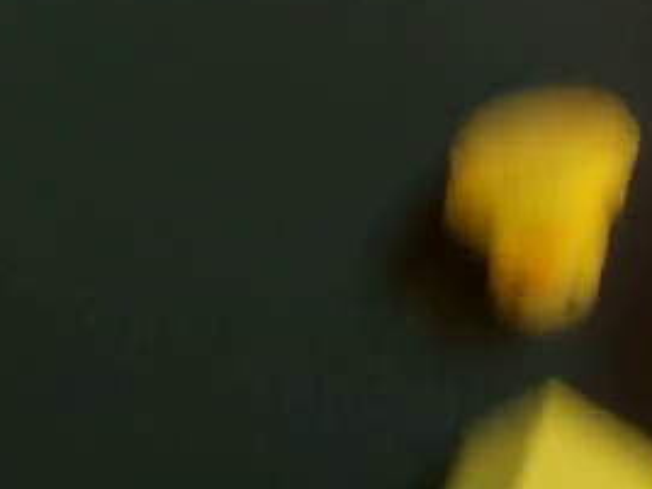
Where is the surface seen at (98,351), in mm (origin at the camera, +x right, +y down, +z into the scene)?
(-49, 24, 325)

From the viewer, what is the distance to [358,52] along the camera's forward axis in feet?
1.345

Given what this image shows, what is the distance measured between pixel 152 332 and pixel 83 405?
0.084ft

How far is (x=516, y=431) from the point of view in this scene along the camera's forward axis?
328mm

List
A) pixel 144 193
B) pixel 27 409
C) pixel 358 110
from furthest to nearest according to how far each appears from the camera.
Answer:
1. pixel 358 110
2. pixel 144 193
3. pixel 27 409

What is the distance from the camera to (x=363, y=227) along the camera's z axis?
0.378m

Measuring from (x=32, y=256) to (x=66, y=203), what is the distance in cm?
1.7

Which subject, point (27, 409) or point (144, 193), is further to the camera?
point (144, 193)

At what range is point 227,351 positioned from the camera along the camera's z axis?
34.0 centimetres

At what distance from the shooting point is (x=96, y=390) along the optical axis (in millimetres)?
320

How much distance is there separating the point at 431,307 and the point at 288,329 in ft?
0.144

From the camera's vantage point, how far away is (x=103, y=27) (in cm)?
37.2

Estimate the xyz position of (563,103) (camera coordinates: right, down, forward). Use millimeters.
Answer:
(71, -42, 439)

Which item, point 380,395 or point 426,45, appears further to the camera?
point 426,45

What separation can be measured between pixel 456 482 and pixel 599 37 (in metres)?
0.180

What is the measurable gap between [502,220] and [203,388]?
0.092 m

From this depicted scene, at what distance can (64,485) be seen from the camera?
0.306m

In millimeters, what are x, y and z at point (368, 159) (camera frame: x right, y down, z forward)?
(11, -23, 391)

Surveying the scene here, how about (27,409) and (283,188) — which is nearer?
(27,409)

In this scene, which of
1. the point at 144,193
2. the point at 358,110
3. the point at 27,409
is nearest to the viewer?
the point at 27,409

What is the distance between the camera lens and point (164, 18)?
1.256 feet

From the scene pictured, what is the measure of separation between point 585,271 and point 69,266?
15.1 cm

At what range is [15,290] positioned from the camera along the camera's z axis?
323 mm
